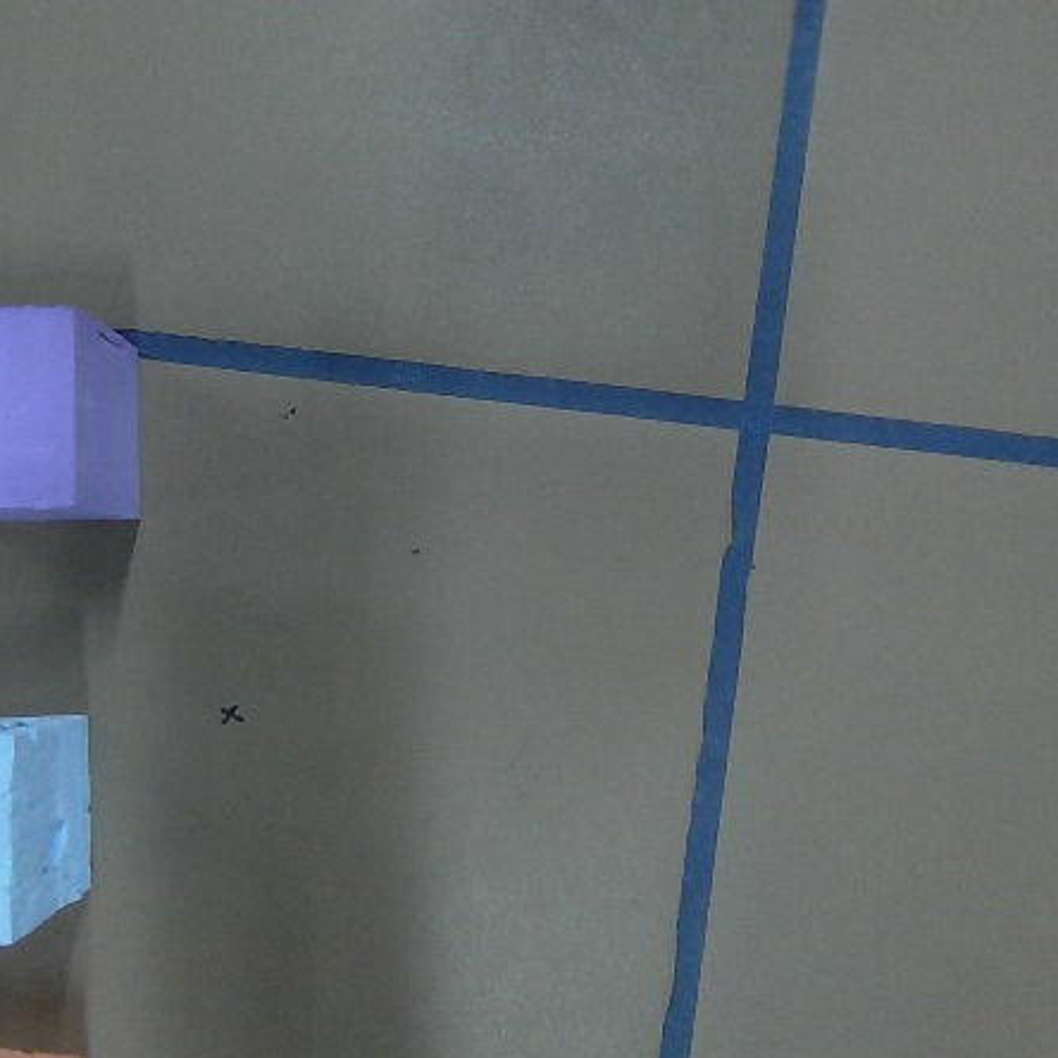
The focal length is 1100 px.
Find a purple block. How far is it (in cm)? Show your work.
Pixel: (8, 403)
Edge pixels: (8, 308), (8, 518)
Span in the image = 518 - 308 = 210 px
Actual span ≈ 6.2 cm
Distance from the camera = focal length × actual span / span in the image = 1100 × 6.2 / 210 = 32.5 cm
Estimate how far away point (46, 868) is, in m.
0.345
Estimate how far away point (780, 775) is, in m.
0.375
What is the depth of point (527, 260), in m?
0.379
